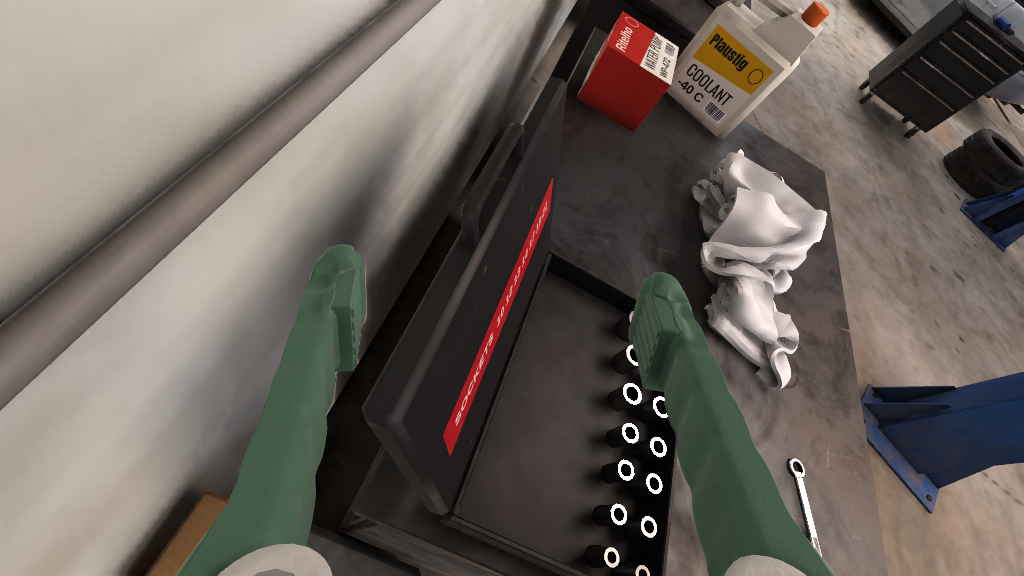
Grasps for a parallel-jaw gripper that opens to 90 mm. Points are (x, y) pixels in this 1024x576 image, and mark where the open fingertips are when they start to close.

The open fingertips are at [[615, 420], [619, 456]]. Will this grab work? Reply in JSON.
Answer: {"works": true}

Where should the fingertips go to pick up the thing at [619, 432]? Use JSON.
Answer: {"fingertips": [[609, 420], [622, 455]]}

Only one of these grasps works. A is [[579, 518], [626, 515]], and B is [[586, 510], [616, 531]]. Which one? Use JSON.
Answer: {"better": "B", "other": "blocked"}

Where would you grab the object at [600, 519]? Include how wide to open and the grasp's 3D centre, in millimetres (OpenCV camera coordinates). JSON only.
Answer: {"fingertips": [[599, 495], [606, 536]], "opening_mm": 41, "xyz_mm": [103, 258, 498]}

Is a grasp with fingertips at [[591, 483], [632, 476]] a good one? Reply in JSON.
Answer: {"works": false, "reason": "blocked"}

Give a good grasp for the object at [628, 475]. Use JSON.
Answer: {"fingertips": [[605, 455], [616, 493]]}

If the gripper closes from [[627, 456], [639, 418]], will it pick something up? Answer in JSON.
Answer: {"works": false, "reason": "misses"}

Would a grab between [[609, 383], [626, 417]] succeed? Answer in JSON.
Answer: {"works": true}

